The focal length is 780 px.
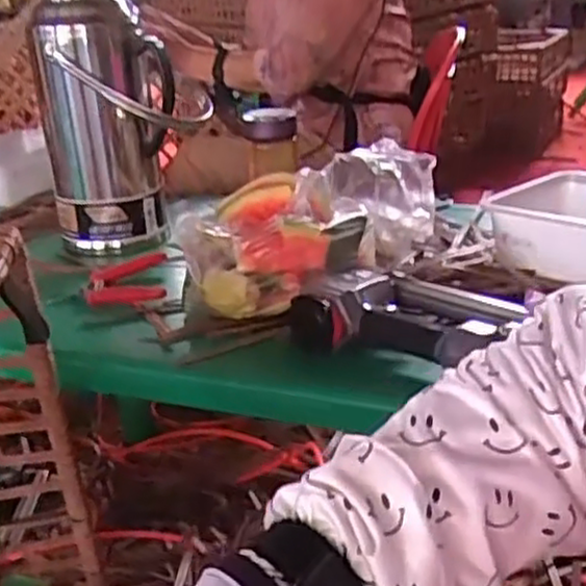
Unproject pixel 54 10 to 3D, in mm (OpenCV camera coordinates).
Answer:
(-306, -362, 1020)

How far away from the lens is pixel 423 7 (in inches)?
99.72

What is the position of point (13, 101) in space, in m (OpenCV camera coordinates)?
(-0.679, -0.463, 1.915)

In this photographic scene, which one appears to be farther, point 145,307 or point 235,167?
point 235,167

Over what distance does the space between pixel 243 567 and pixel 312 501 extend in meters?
0.036

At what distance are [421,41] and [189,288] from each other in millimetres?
1987

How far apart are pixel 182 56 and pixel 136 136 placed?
2.204 feet

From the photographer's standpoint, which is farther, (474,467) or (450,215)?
(450,215)

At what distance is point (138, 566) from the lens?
3.747 feet

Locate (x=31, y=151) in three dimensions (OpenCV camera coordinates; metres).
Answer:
(-0.516, -0.279, 1.554)

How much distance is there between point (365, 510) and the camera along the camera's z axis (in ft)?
0.912

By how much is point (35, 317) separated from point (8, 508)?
270 mm

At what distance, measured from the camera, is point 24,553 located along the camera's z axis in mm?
884

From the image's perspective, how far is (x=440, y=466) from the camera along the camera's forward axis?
0.292m

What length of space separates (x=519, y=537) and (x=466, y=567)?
1.07 inches

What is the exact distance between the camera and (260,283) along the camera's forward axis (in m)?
0.817

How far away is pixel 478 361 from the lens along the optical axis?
324mm

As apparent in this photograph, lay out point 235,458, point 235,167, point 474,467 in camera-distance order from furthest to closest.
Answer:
point 235,167, point 235,458, point 474,467

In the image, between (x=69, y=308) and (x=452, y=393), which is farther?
(x=69, y=308)

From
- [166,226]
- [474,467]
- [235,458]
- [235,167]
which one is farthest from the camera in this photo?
[235,167]

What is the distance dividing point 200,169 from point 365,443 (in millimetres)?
1481

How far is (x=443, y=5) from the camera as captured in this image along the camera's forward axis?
8.430 feet

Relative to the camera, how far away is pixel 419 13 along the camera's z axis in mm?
2535
